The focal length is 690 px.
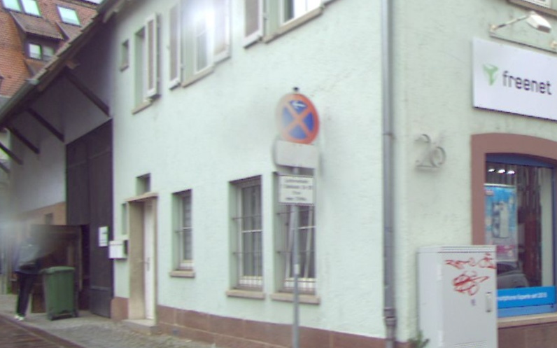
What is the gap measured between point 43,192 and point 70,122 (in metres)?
3.24

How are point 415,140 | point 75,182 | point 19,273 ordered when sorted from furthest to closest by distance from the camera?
point 75,182 > point 19,273 > point 415,140

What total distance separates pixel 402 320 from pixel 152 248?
6.79 metres

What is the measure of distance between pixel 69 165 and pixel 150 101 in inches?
230

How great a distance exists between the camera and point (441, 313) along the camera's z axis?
20.5ft

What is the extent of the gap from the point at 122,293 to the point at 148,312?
35.7 inches

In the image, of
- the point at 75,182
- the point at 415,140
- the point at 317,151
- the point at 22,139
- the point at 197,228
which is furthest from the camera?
the point at 22,139

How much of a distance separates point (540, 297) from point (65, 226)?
12.3m

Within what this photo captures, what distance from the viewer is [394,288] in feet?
21.7

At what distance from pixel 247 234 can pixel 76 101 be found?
8.75m

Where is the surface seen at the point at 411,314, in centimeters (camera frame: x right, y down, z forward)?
(127, 129, 649)

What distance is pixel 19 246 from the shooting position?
15065mm

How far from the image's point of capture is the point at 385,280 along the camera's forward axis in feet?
22.2

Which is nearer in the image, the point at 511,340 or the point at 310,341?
the point at 511,340

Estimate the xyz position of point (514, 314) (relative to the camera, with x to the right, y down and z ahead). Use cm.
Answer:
(260, 148, 732)

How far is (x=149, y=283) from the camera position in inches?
520

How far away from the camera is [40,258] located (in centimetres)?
1515

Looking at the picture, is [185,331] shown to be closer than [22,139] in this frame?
Yes

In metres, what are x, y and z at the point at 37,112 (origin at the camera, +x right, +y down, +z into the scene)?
(-6.75, -1.63, 20.88)

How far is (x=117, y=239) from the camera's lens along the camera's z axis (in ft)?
46.8

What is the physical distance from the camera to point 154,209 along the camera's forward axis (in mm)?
12330

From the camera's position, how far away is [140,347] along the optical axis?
34.1 ft
